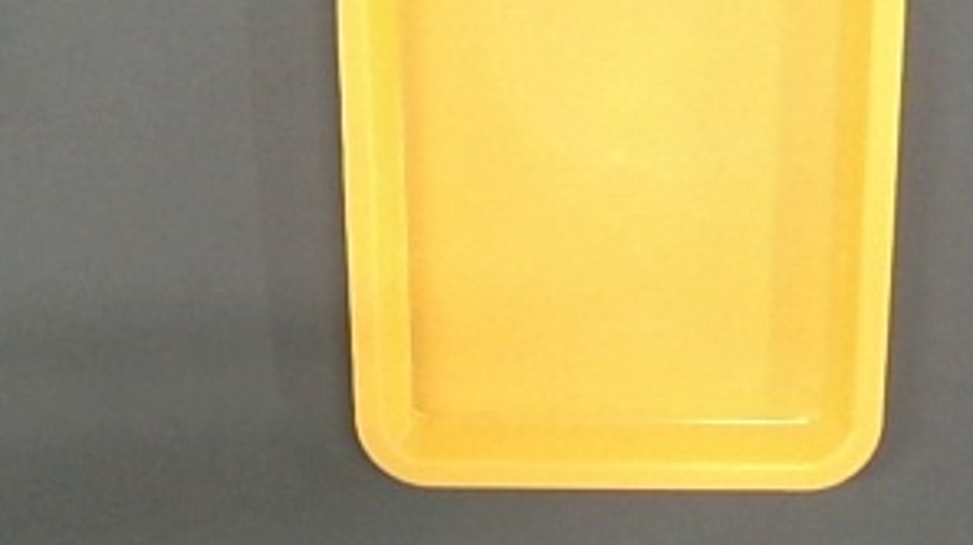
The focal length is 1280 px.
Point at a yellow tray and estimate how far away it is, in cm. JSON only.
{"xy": [622, 146], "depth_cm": 63.6}
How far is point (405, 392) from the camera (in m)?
0.66
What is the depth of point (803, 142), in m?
0.63
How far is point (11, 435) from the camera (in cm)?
68.9
